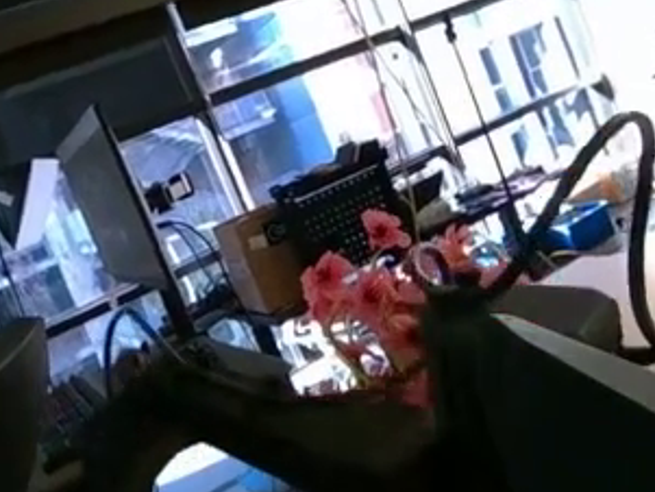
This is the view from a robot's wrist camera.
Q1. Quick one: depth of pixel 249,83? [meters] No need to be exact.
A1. 3.8

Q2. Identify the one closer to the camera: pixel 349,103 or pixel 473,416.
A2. pixel 473,416

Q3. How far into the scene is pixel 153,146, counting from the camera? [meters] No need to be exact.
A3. 3.6

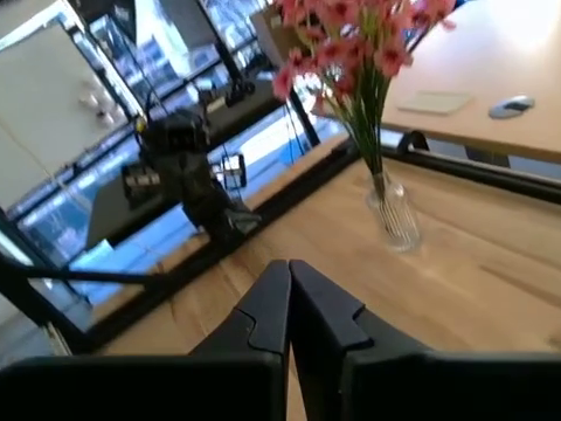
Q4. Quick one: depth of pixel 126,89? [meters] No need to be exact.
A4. 3.1

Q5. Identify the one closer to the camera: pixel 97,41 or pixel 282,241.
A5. pixel 282,241

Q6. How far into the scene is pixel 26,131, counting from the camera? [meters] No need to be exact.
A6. 2.6

